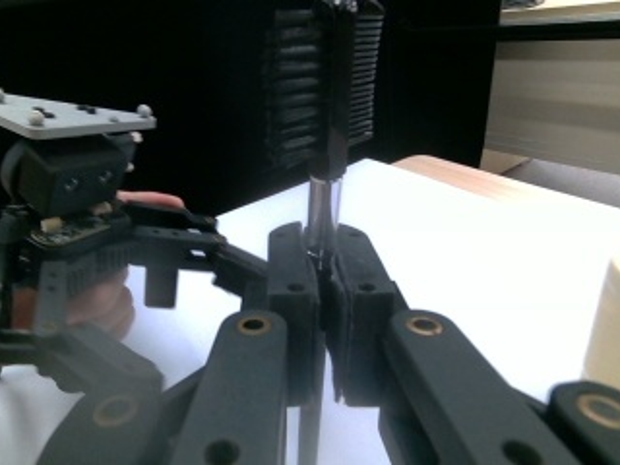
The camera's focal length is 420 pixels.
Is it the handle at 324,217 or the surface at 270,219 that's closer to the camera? Going with the handle at 324,217.
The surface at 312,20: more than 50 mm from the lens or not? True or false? True.
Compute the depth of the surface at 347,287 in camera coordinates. The surface at 347,287 sits about 8 cm away.
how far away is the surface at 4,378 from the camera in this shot About 32 cm.
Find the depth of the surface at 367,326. The camera is 8 cm from the surface at 367,326.
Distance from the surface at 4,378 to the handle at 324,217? Estimated: 36 cm.
